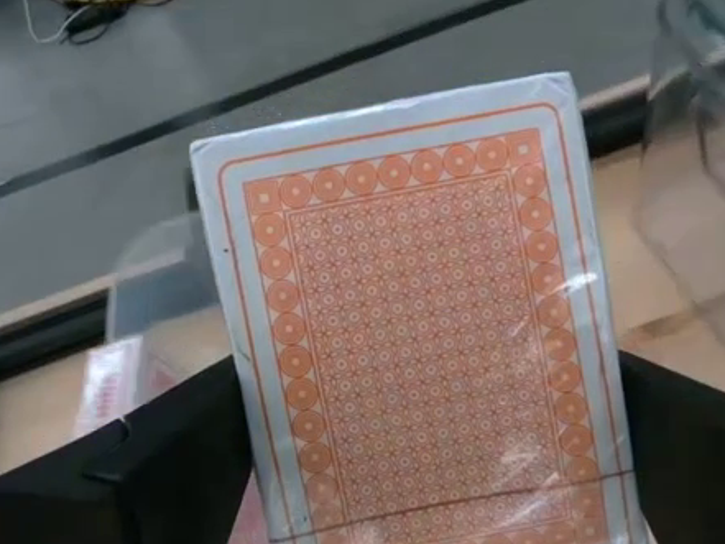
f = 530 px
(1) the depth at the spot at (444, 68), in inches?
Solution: I'd estimate 66in.
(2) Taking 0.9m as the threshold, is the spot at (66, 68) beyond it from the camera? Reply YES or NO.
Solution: YES
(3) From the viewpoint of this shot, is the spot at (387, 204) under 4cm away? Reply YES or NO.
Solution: NO
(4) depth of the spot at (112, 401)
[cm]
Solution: 15cm from the camera.
